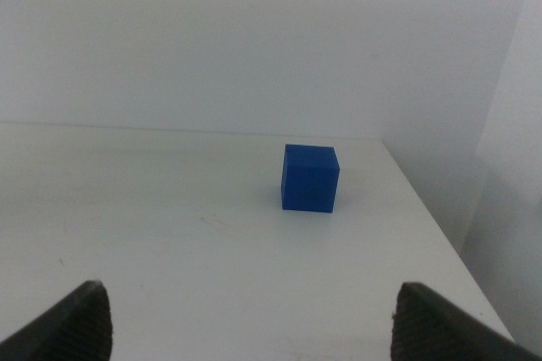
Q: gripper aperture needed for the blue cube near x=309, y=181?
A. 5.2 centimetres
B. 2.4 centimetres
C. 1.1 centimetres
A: A.
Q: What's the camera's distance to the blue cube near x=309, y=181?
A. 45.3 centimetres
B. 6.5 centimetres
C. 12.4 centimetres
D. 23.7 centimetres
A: A.
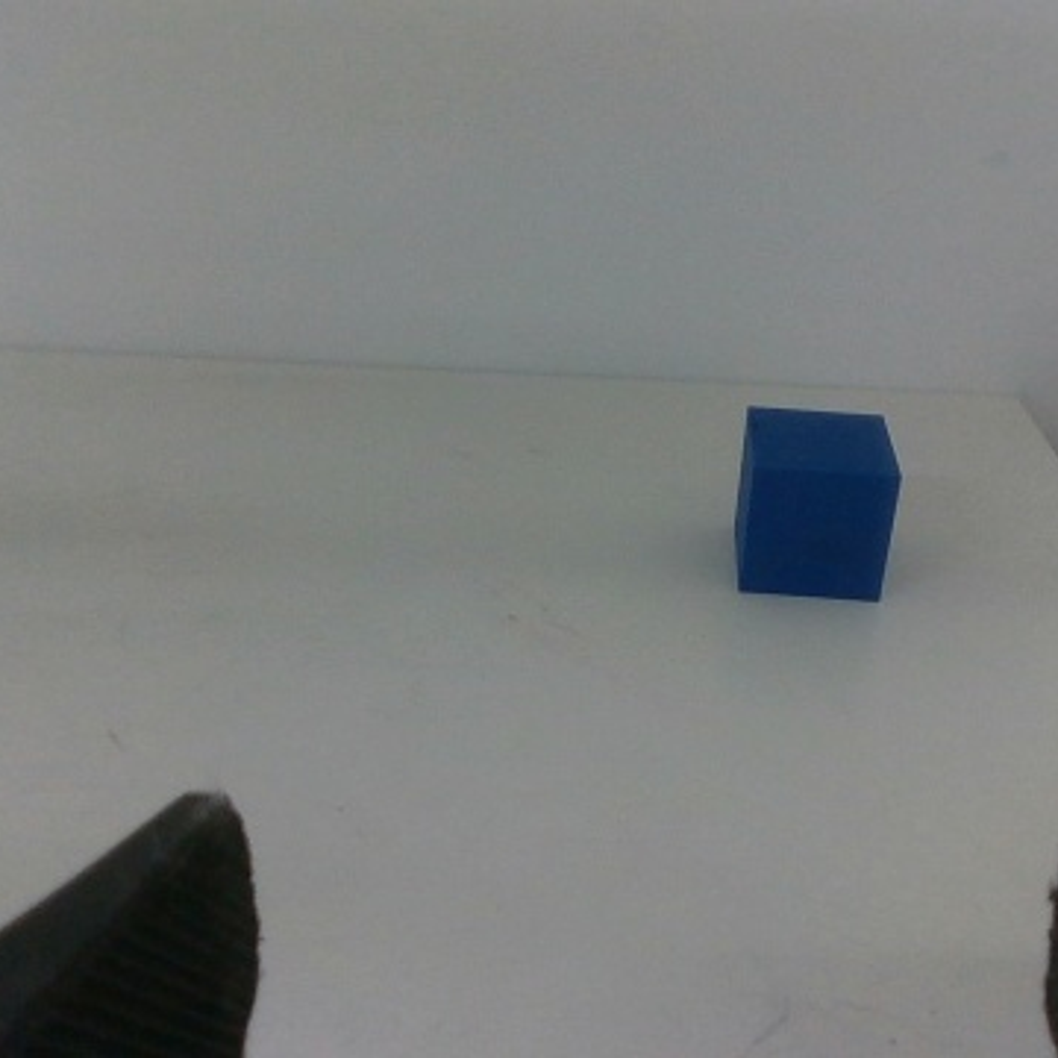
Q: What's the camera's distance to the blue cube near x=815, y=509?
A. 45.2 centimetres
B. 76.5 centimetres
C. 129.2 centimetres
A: A.
